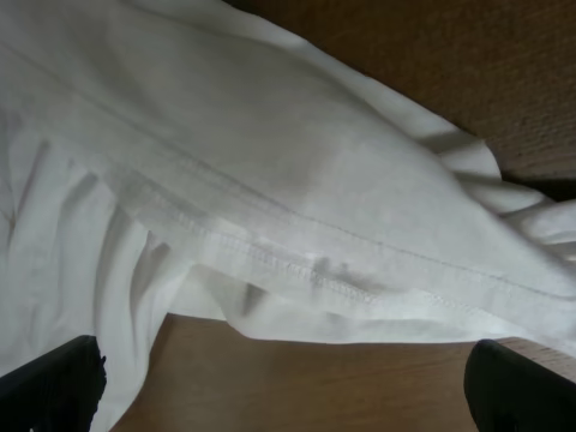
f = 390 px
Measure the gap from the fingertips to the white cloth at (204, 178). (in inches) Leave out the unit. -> 4.1
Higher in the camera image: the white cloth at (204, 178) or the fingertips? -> the white cloth at (204, 178)
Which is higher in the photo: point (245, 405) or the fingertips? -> the fingertips
